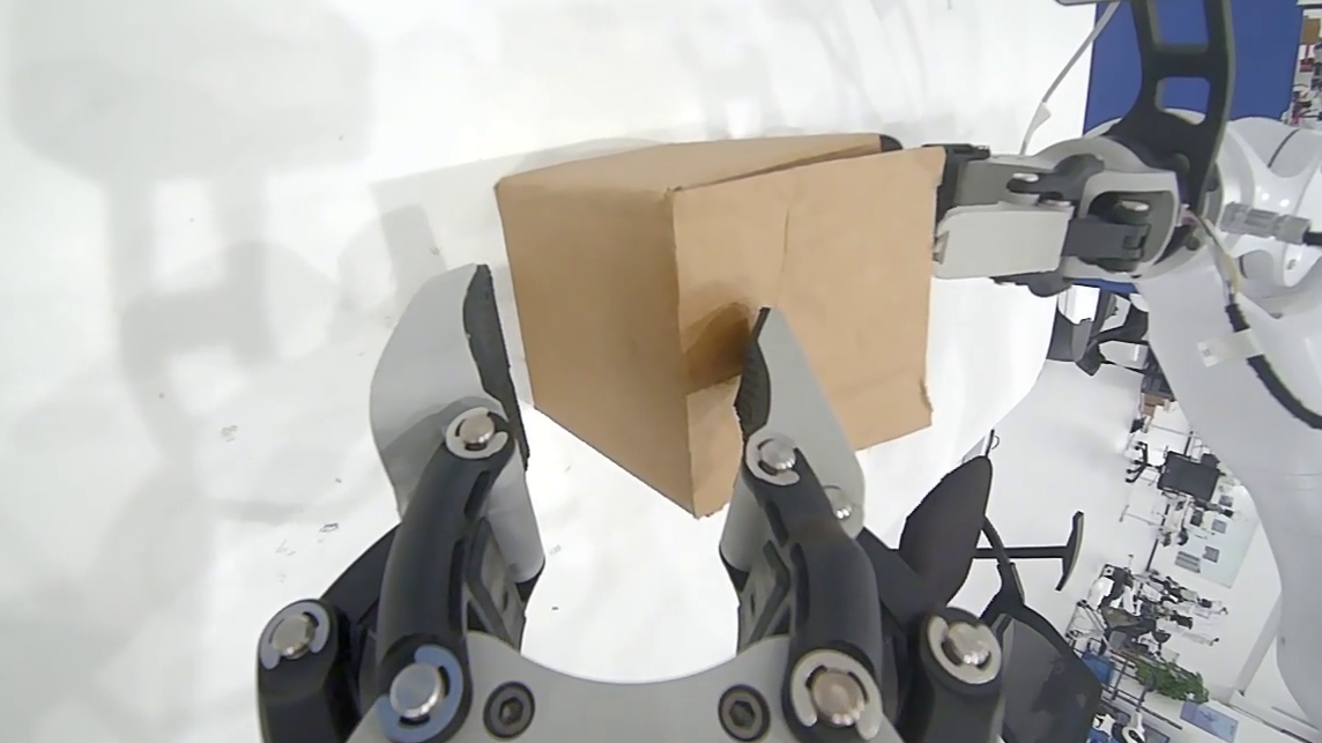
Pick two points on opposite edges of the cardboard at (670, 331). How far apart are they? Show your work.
Physical size: about 12.5 cm
Opposite edges: (526, 357), (928, 286)
Size in the image = sqrt((928 - 526)^2 + (357 - 286)^2) = 408 px
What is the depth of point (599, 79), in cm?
18.5
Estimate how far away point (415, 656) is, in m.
0.061
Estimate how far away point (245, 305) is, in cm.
13.6
